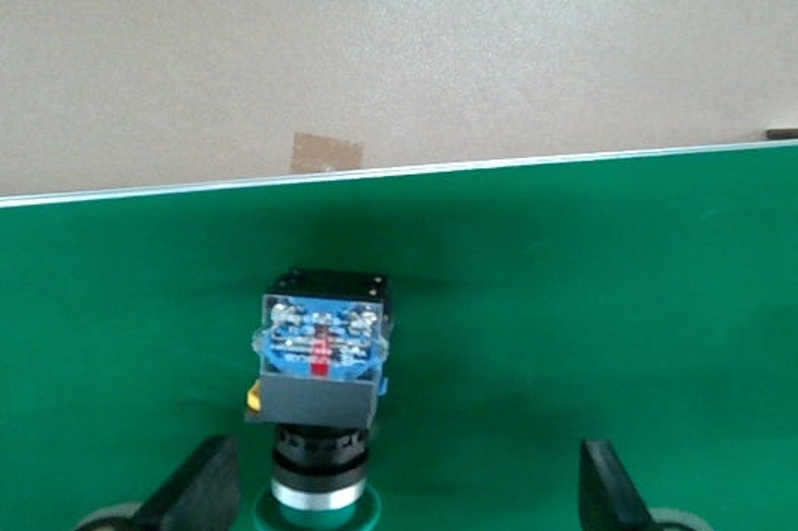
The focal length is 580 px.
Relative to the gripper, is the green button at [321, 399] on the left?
Yes

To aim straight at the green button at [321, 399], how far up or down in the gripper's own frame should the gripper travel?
0.018 metres up

